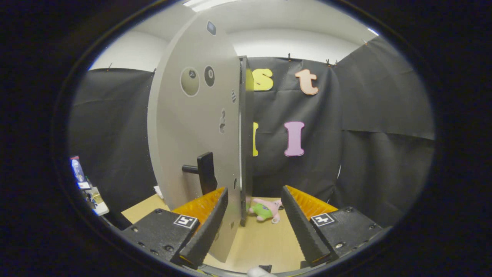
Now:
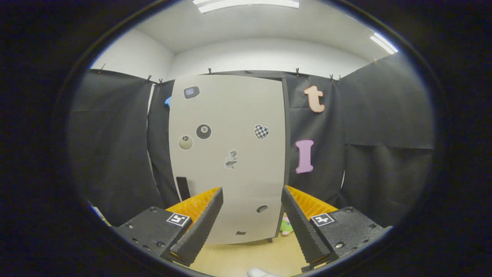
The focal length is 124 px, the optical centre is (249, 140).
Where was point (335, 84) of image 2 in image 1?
[332, 69]
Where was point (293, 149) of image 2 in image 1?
[282, 130]
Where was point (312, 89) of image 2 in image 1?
[304, 72]
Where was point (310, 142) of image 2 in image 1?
[301, 124]
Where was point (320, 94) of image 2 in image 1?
[313, 77]
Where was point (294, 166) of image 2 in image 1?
[283, 149]
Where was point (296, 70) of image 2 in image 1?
[288, 56]
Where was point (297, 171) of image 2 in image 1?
[286, 153]
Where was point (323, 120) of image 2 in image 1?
[316, 103]
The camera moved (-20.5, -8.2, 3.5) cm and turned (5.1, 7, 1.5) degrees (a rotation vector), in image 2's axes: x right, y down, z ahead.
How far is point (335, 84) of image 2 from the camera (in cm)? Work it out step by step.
Same point in image 1: (332, 69)
Lens distortion: too large to triangulate
Depth by eye ≈ 89.2 cm
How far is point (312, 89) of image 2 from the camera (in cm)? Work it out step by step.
Same point in image 1: (304, 72)
Lens distortion: too large to triangulate
Depth by eye ≈ 90.9 cm
